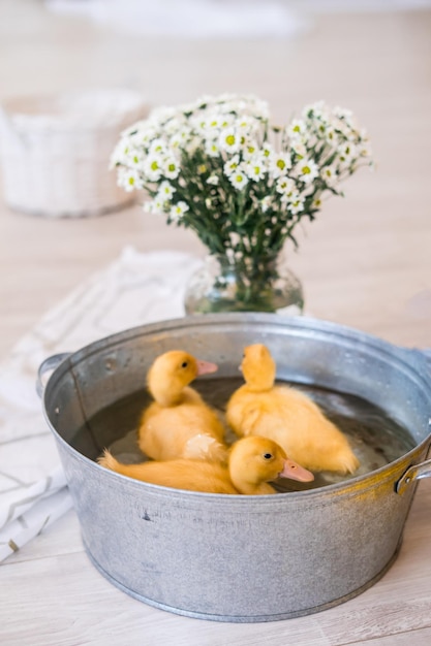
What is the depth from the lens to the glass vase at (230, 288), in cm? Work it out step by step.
Opposite edges: (186, 289), (302, 288)
True size parallel to the image plane: about 19.5 cm
Size in pixels = sqrt((302 - 186)^2 + (289 - 288)^2) = 116 px
Focal length: about 860 px
Depth = focal length * true size / size in pixels = 860 * 19.5 / 116 = 144.6 cm
